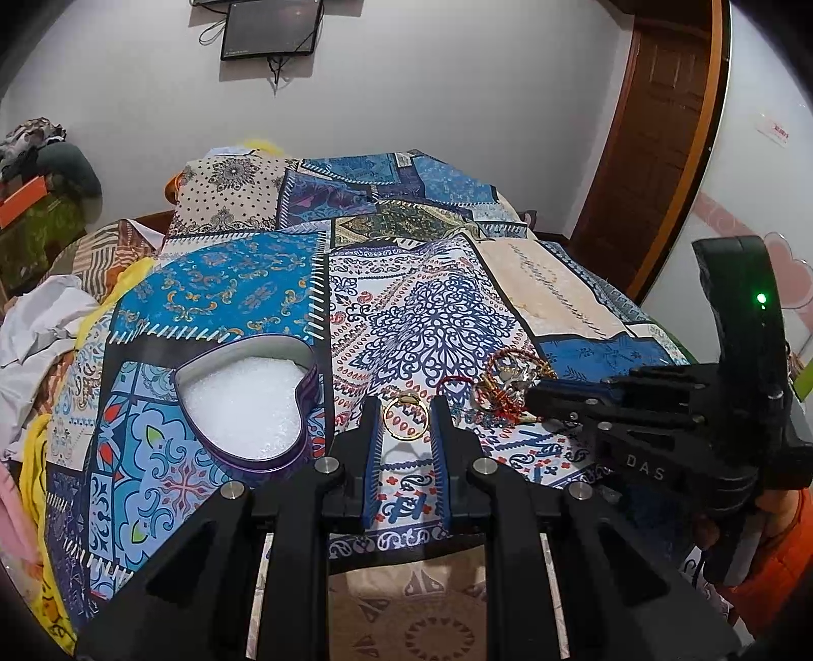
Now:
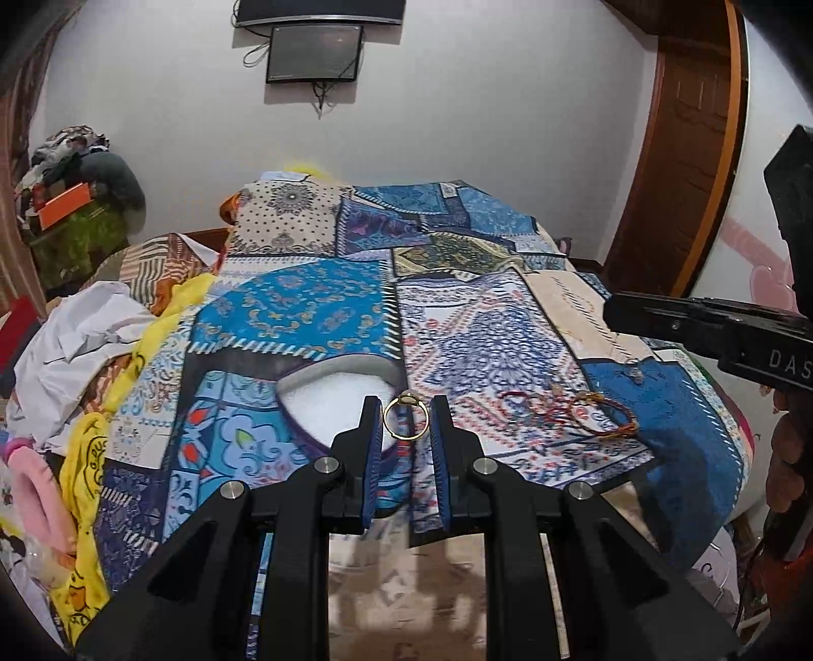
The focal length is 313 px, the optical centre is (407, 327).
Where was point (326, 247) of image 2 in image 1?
[266, 222]
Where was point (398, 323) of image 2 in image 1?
[324, 298]
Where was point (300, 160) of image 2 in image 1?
[254, 138]
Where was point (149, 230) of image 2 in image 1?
[105, 218]
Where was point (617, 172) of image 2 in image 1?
[585, 146]
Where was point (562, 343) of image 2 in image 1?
[515, 319]
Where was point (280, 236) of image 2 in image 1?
[220, 212]
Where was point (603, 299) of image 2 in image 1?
[567, 268]
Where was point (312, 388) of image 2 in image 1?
[219, 376]
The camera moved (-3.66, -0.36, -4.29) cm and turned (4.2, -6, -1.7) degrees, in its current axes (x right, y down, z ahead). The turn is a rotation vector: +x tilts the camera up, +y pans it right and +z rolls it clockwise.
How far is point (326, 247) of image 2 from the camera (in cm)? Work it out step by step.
In image 1: (266, 222)
Lens distortion: too large to triangulate
Depth ~ 57.8 cm
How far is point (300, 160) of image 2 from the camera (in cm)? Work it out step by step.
In image 1: (254, 138)
Lens distortion: too large to triangulate
Depth ~ 125.3 cm
